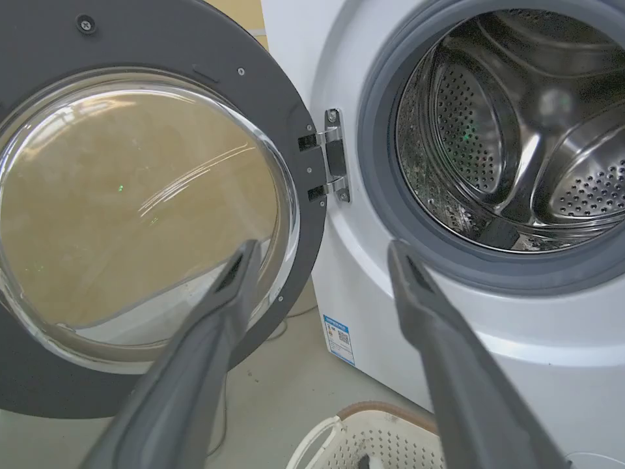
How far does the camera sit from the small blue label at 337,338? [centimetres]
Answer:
approx. 68.4 cm
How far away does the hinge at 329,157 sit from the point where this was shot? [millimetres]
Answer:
approx. 466 mm
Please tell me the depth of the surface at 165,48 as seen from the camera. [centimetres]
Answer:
approx. 32.1 cm
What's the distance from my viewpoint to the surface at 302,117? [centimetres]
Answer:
approx. 42.4 cm
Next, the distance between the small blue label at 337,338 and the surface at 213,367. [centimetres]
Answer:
approx. 64.6 cm
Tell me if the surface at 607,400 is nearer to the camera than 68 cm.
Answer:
yes
